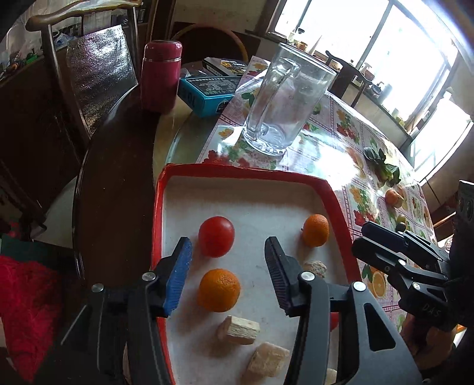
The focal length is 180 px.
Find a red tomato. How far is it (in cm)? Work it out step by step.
Position in the image: (216, 230)
Endpoints: (216, 216), (216, 257)
Size in pixels = 257 - 216 = 41 px
Actual size ≈ 3.3 cm
Depth = focal length * actual size / size in pixels = 180 * 3.3 / 41 = 14.5 cm
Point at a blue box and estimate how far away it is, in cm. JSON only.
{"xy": [208, 95], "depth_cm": 24.8}
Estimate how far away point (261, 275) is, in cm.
15.8
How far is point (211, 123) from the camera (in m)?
0.268
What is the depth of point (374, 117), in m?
1.194
